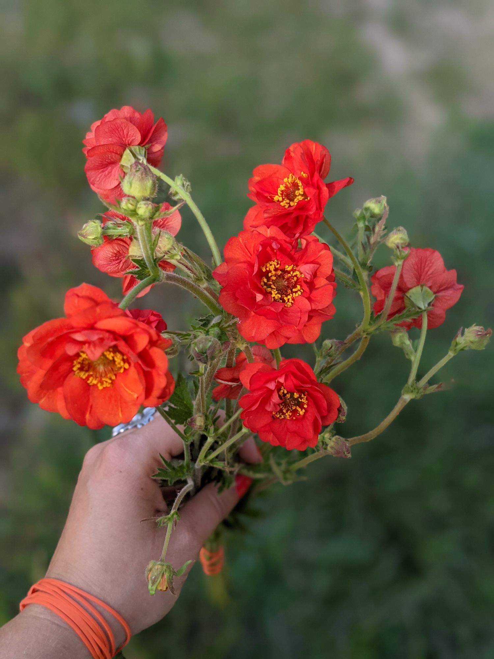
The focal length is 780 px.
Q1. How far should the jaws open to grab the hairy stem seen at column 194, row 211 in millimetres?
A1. Approx. 2 millimetres.

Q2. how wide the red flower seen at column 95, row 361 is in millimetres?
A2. Approx. 42 millimetres.

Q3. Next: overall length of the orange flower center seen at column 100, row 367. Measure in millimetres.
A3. Approx. 16 millimetres.

